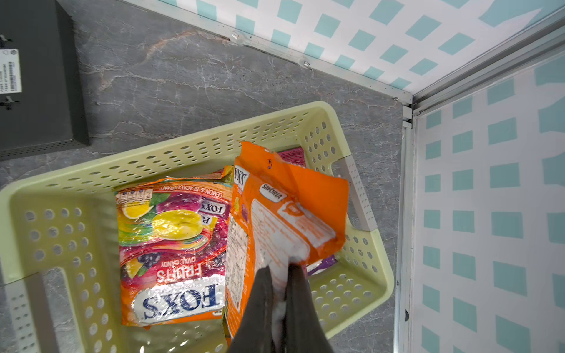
(1) Given 200 mm, is the point at (260, 106) nearer the camera than that?
Solution: No.
(2) What depth would a depth sensor at the camera report for the point at (428, 290)?
Solution: 336 mm.
(3) What's the z-distance of the point at (81, 216) from the camera?
Solution: 197 mm.
(4) What depth does the camera see the point at (161, 165) at?
Solution: 211 mm.
(5) Guess how far the point at (414, 28) is from the lens.
Solution: 283 mm.
(6) what is distance between the point at (423, 311) and the point at (161, 165)
Solution: 453 mm.
(7) Tell me how far into the scene the point at (422, 275) sits, measured from the camera.
Solution: 351 mm.
(8) For the log: distance between the point at (422, 275) and the point at (260, 106)?
Solution: 391 mm.
